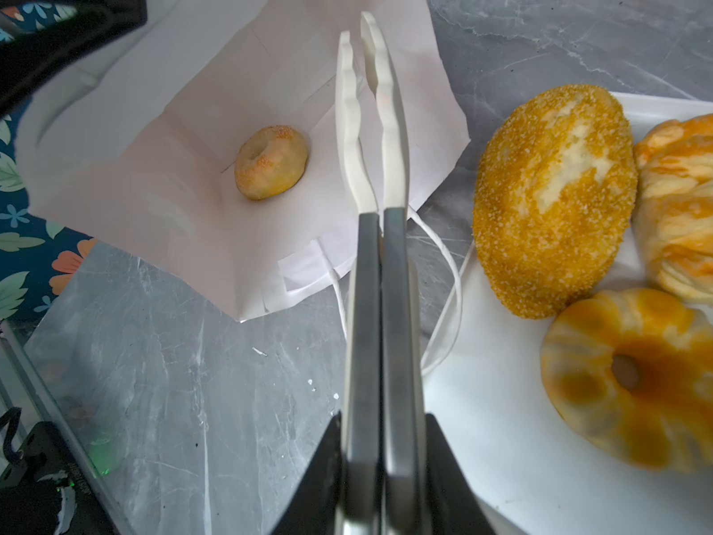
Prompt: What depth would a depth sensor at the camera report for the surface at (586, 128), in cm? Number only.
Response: 16.8

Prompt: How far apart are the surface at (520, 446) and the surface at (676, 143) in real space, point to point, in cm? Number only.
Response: 20.6

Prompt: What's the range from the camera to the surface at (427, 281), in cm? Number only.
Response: 24.9

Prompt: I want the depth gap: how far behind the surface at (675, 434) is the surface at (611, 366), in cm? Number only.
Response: 2.2

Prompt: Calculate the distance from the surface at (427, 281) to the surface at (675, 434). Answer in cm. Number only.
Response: 16.1

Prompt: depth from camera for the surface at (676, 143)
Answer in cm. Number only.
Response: 17.1

